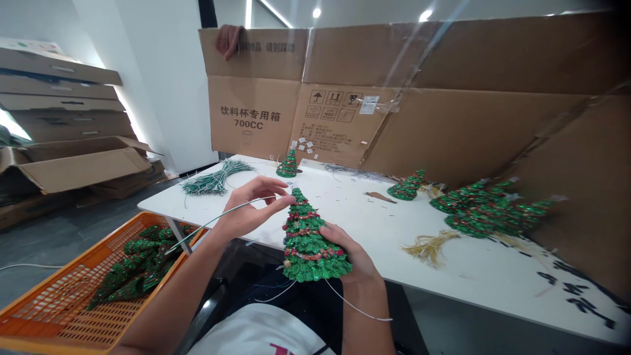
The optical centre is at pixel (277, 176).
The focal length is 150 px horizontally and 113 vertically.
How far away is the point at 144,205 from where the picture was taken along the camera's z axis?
0.456m

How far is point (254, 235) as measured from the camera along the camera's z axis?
391mm

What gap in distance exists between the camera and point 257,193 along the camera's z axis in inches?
11.78

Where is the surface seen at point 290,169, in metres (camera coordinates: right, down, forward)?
(0.059, -0.044, 0.705)

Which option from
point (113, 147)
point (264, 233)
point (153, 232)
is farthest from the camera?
point (113, 147)

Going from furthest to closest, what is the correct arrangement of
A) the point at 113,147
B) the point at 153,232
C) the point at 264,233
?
the point at 113,147
the point at 153,232
the point at 264,233

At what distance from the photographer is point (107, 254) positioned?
773 millimetres

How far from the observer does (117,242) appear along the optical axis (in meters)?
0.815

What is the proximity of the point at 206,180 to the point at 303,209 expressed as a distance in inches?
17.25

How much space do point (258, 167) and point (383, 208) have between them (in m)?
0.576

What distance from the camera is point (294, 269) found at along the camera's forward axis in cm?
20.9

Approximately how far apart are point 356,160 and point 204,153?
1730 mm

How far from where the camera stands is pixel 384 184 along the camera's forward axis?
2.519 feet

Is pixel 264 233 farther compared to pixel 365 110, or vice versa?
pixel 365 110

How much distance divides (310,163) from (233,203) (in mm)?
742

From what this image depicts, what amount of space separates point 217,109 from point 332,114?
587 millimetres

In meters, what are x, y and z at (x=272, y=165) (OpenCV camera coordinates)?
(-0.032, -0.077, 0.831)

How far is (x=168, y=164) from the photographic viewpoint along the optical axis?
181.4cm

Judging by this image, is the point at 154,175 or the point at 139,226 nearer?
the point at 139,226

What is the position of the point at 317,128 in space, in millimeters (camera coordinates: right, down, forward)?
(186, -302, 736)

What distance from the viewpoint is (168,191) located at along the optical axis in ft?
1.721

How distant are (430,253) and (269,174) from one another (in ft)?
2.038

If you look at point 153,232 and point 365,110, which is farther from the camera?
point 153,232
